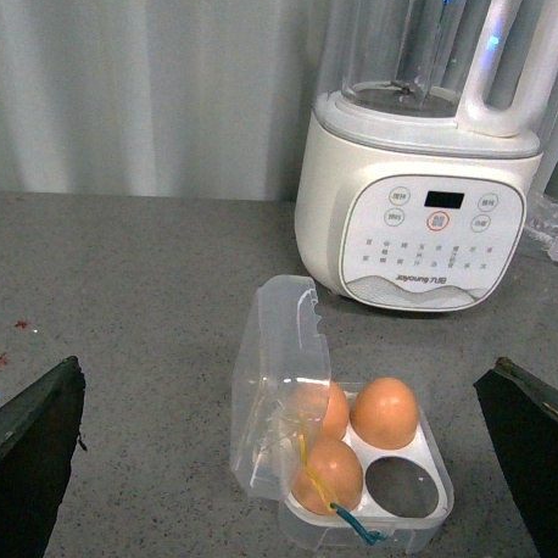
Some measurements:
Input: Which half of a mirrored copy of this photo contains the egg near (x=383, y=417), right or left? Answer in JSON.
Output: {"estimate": "left"}
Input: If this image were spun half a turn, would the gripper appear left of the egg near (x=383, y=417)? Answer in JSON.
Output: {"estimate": "no"}
